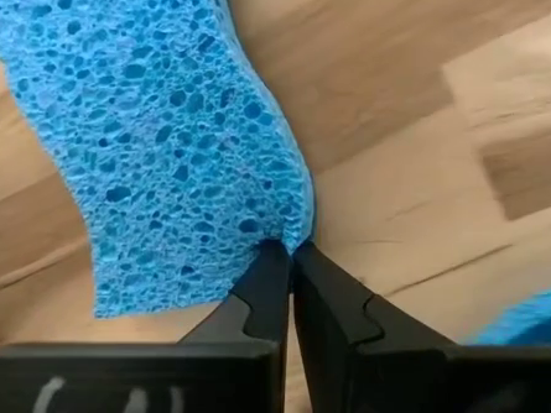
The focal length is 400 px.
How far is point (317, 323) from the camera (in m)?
0.075
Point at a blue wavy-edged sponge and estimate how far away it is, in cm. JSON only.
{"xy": [146, 102], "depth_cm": 10.4}
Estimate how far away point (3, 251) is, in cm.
14.1
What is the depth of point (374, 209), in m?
0.112
